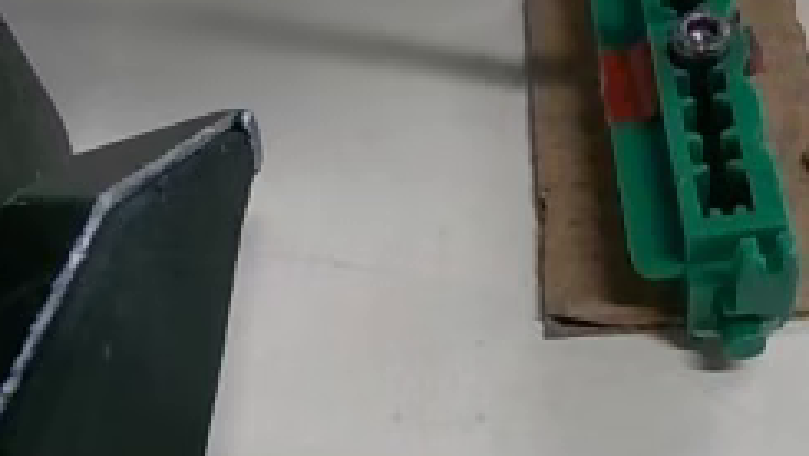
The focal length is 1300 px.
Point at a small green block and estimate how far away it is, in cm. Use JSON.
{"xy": [704, 209], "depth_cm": 10.0}
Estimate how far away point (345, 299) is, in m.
0.11
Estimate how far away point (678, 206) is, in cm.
10.3
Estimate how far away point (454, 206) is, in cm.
11.2
